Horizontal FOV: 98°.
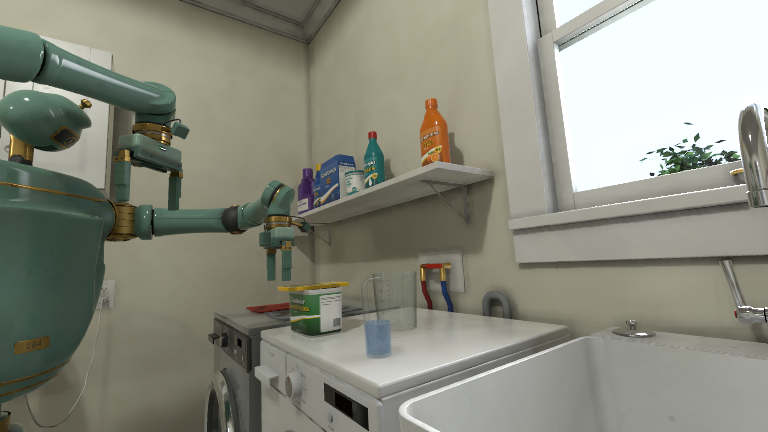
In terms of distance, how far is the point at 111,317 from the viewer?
1493mm

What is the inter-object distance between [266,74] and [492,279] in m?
1.824

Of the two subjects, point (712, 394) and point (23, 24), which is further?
point (23, 24)

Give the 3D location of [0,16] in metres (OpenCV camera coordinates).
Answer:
(-1.619, -0.842, 1.425)

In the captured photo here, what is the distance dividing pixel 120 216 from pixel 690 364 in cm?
130.3

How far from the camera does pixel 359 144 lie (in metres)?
1.688

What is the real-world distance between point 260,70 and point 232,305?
4.542 feet

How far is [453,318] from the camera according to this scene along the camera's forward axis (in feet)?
3.224

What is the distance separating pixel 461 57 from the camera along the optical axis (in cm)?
115.2

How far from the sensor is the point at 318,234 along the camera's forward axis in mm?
2051

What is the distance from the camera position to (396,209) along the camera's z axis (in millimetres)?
1422

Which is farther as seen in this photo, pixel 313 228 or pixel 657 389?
pixel 313 228

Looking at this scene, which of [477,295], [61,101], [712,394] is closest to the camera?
[712,394]

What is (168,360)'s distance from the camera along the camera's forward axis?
1589mm

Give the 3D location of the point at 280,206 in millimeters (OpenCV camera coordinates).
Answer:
(-266, -24, 869)

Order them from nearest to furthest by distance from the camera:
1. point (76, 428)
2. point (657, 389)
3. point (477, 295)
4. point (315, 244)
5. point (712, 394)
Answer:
point (712, 394) < point (657, 389) < point (477, 295) < point (76, 428) < point (315, 244)

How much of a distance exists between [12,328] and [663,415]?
1.194 m

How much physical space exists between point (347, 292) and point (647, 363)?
1332mm

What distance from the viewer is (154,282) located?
160.0 centimetres

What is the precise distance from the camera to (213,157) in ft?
6.000

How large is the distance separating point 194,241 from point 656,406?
6.041ft

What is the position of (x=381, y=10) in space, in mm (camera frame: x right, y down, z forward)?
(-12, -952, 1565)

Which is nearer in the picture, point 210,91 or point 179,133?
point 179,133
